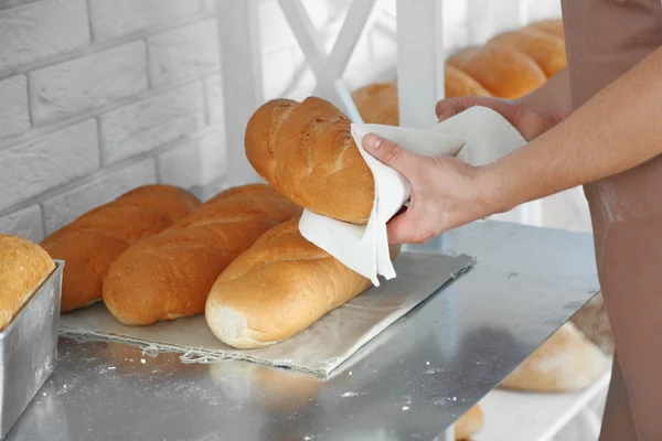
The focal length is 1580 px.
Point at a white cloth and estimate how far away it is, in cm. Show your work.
Location: (394, 189)
Edge pixels: (326, 250), (493, 111)
Apparent size = sqrt((493 - 326)**2 + (250 - 111)**2) = 217 px
Actual size ~ 24.0 cm
Distance = focal length * actual size / apparent size = 1580 * 24.0 / 217 = 174.7 cm
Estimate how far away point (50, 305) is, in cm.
165.7
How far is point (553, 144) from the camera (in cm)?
156.4
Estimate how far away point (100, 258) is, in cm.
189.2
